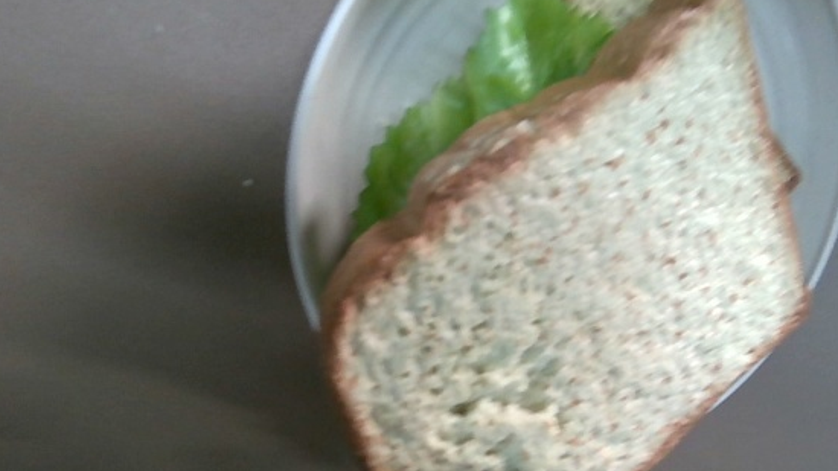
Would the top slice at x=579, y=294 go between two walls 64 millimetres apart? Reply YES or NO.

NO

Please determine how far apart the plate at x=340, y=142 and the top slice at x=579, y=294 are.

The straight-line distance between the plate at x=340, y=142 and the top slice at x=579, y=294 is 81 millimetres.

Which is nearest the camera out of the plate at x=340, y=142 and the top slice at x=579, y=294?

Between the top slice at x=579, y=294 and the plate at x=340, y=142, the nearer to the camera turns out to be the top slice.

